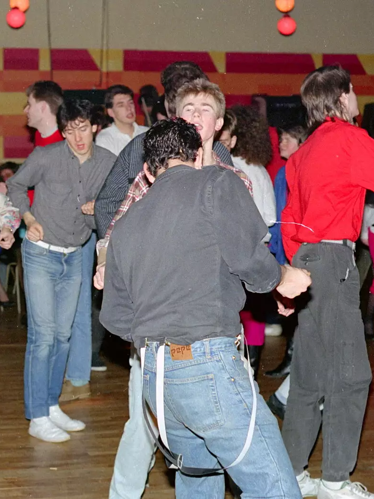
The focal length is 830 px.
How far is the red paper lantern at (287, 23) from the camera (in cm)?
996.9
